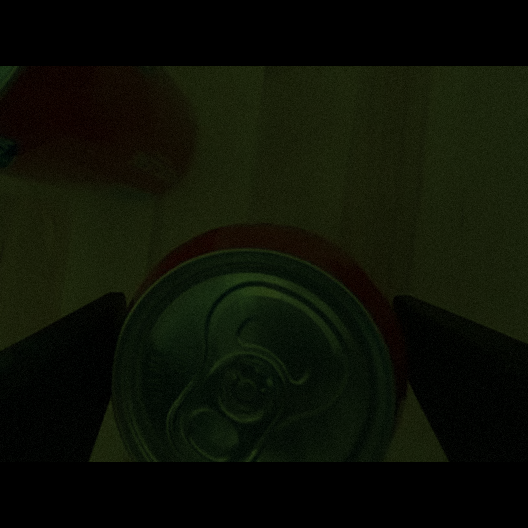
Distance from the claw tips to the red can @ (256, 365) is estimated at 2.8 cm.
